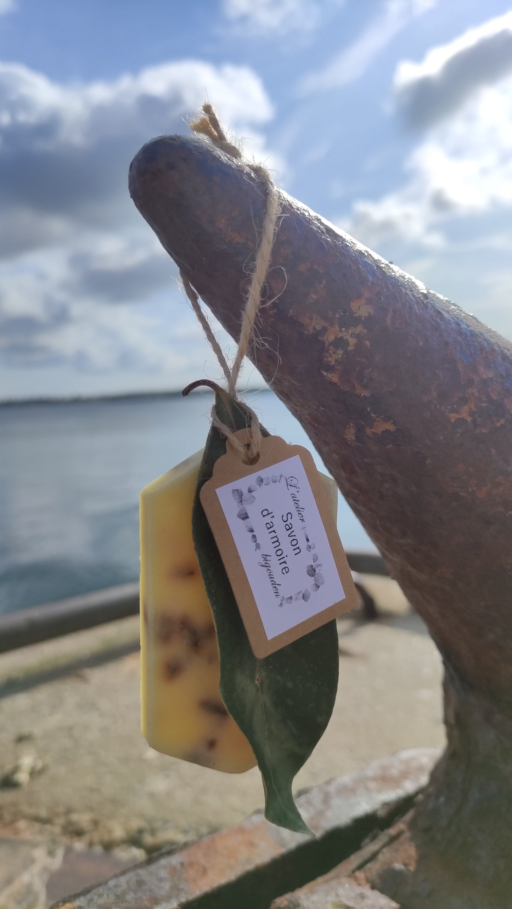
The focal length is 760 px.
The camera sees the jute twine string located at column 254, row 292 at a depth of 0.206 meters.
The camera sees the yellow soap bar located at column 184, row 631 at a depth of 0.241 meters.
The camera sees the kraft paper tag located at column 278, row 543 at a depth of 0.233 meters.
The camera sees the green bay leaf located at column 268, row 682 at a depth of 0.232 meters.
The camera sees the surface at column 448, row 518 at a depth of 0.245 meters.
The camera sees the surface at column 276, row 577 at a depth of 0.231 meters.
